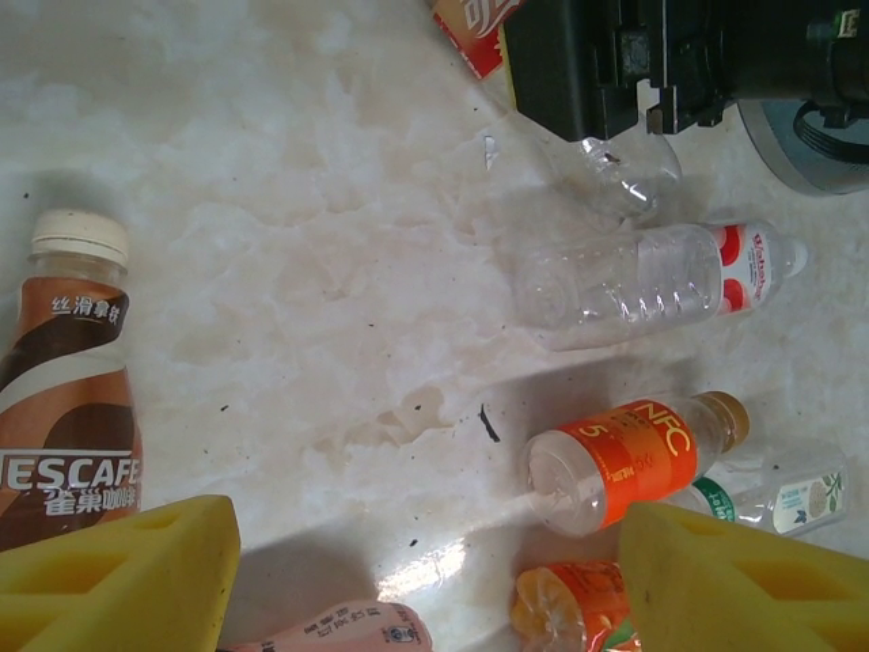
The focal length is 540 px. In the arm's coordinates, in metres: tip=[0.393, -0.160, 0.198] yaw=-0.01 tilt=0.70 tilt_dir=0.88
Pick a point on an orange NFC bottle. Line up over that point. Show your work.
Orange NFC bottle: at (625, 462)
Going straight down, the gripper lands at: (251, 424)
Offset right in the picture ≈ 0.179 m
Offset up in the picture ≈ -0.022 m
Picture right, in the arm's axes = (cos(yaw), sin(yaw)) = (cos(-0.01), sin(-0.01)) = (1.000, -0.010)
Picture up, in the arm's axes = (-sin(yaw), cos(yaw)) = (0.010, 1.000)
Move = offset right × picture right + offset up × picture up = 0.179 × (1.000, -0.010) + (-0.022) × (0.010, 1.000) = (0.179, -0.024) m
Goal = tip + move = (0.393, -0.160) + (0.179, -0.024) = (0.572, -0.184) m
Distance to move = √(0.179² + (-0.024)²) = 0.181 m
Lined up before moving (within 0.02 m)? 0.181 ≥ 0.02, so no
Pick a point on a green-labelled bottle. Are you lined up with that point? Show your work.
Green-labelled bottle: at (794, 496)
Going straight down, the gripper lands at: (251, 424)
Offset right in the picture ≈ 0.331 m
Offset up in the picture ≈ -0.056 m
Picture right, in the arm's axes = (cos(yaw), sin(yaw)) = (cos(-0.01), sin(-0.01)) = (1.000, -0.010)
Picture up, in the arm's axes = (-sin(yaw), cos(yaw)) = (0.010, 1.000)
Move = offset right × picture right + offset up × picture up = 0.331 × (1.000, -0.010) + (-0.056) × (0.010, 1.000) = (0.330, -0.059) m
Goal = tip + move = (0.393, -0.160) + (0.330, -0.059) = (0.723, -0.219) m
Distance to move = √(0.330² + (-0.059)²) = 0.335 m
Lined up (within 0.02 m)? 0.335 ≥ 0.02, so no
